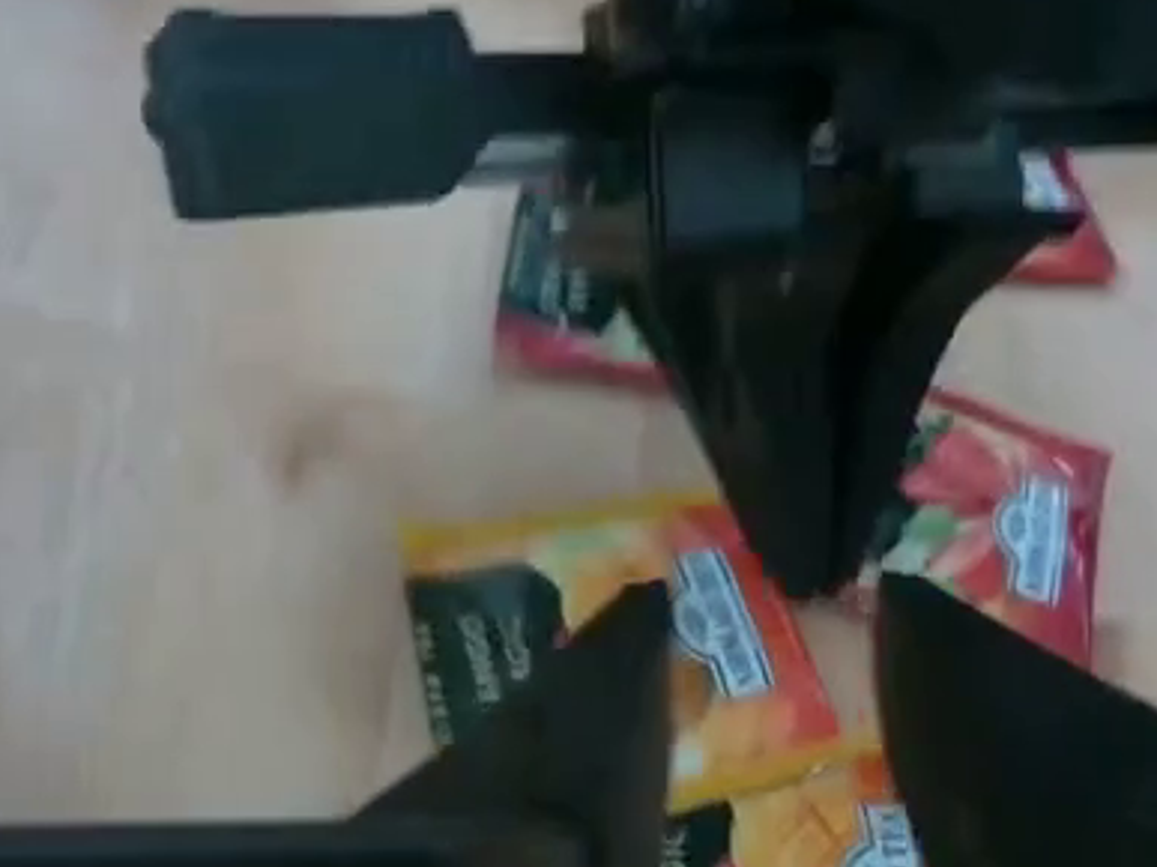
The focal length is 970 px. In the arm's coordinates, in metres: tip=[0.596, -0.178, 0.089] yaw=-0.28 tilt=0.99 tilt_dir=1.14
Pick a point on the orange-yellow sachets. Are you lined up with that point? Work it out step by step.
Orange-yellow sachets: pixel (704, 710)
Where the gripper would land, going straight down: (628, 802)
Gap right in the image ≈ 0.012 m
Gap up in the image ≈ 0.016 m
Image right, in the arm's axes = (cos(yaw), sin(yaw)) = (cos(-0.28), sin(-0.28)) = (0.961, -0.276)
Image up, in the arm's axes = (-sin(yaw), cos(yaw)) = (0.276, 0.961)
Move = gap right × image right + gap up × image up = 0.012 × (0.961, -0.276) + 0.016 × (0.276, 0.961) = (0.016, 0.012) m
Target = tip + move = (0.596, -0.178) + (0.016, 0.012) = (0.612, -0.166) m
Length of the move = √(0.016² + 0.012²) = 0.02000 m
Lined up (within 0.02 m)? 0.02000 ≥ 0.02, so no
